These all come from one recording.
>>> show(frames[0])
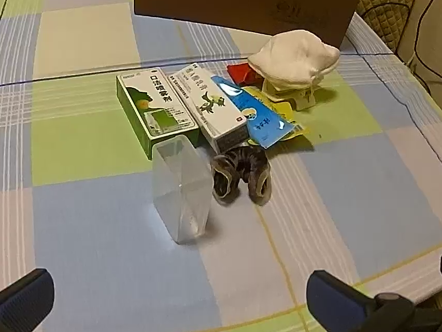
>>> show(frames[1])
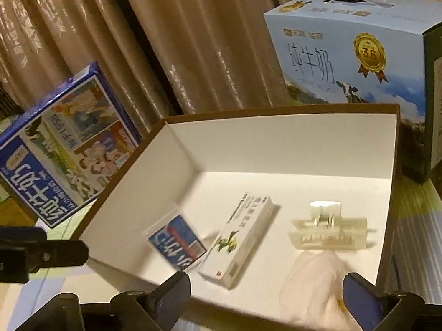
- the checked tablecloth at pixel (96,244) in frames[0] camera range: 346 mm
